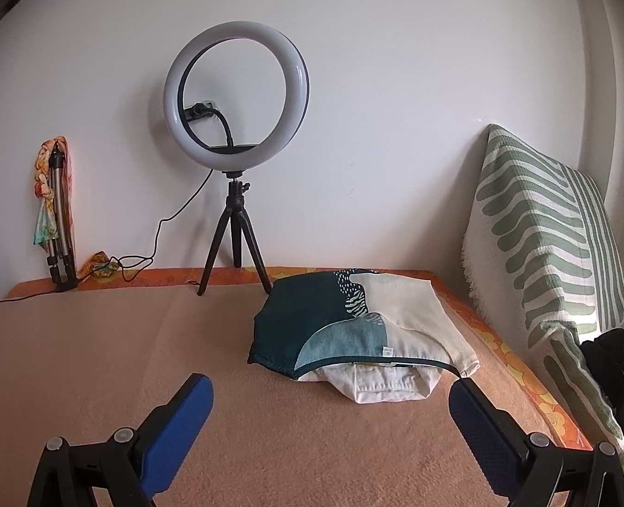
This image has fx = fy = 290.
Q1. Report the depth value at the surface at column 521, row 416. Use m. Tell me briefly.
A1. Looks like 0.246 m.

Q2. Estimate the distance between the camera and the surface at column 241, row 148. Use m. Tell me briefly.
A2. Around 0.453 m.

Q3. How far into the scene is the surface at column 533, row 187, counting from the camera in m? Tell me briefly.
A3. Around 0.544 m.

